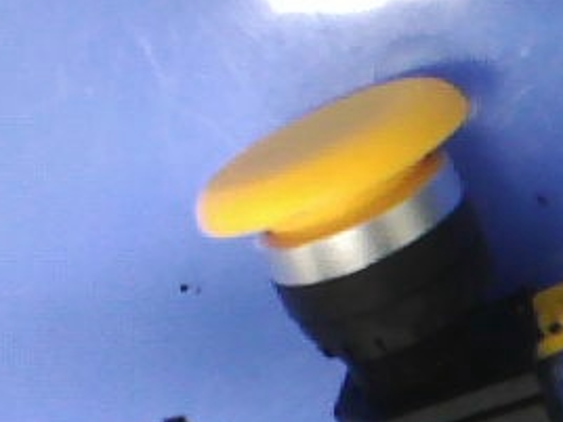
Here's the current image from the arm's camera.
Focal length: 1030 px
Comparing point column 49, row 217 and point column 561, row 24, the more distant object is point column 49, row 217.
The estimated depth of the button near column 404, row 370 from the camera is 5.2 inches.
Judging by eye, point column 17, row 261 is 7.0 inches from the camera.
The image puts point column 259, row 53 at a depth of 6.2 inches.
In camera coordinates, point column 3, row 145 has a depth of 6.8 inches.
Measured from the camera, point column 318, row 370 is 6.6 inches away.
